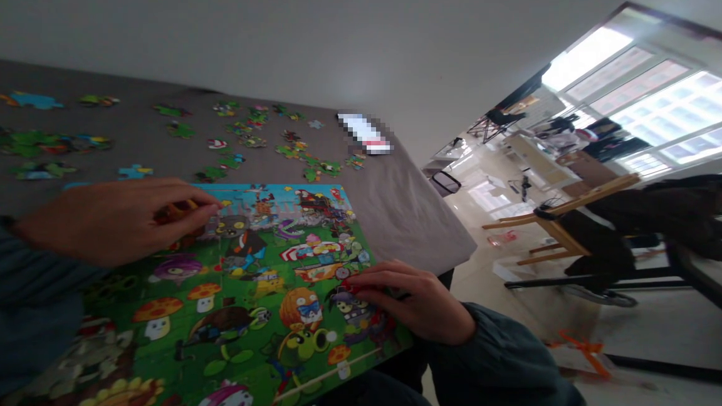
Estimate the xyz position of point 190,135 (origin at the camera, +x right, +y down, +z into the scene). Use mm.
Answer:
(-243, -128, 283)

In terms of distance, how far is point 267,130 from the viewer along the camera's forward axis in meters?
0.354

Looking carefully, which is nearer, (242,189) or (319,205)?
(242,189)

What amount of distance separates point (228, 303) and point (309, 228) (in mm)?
132

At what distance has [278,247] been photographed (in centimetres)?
23.3

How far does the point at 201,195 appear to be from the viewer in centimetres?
18.2

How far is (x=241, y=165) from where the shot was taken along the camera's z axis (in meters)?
0.289

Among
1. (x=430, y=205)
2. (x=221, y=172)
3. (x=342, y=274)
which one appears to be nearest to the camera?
(x=342, y=274)

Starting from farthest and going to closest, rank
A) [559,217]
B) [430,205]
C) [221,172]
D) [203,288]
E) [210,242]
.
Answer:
[559,217], [430,205], [221,172], [210,242], [203,288]

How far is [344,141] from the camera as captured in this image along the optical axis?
43.0 centimetres

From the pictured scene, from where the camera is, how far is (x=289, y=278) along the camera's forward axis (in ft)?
0.704

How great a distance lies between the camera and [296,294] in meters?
0.206

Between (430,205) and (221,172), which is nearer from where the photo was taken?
(221,172)

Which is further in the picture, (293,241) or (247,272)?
(293,241)

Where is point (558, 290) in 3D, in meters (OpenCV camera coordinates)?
(1.729, 1.022, 1.779)

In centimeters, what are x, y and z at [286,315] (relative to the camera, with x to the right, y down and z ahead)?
(-7.4, 14.9, 19.0)

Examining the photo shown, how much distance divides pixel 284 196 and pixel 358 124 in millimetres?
306

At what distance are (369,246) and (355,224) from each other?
4.8cm

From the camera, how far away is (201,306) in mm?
169

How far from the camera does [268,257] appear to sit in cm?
22.1

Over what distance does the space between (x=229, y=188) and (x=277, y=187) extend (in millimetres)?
60

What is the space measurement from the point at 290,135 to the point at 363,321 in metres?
0.399

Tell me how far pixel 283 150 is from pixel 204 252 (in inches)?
9.37
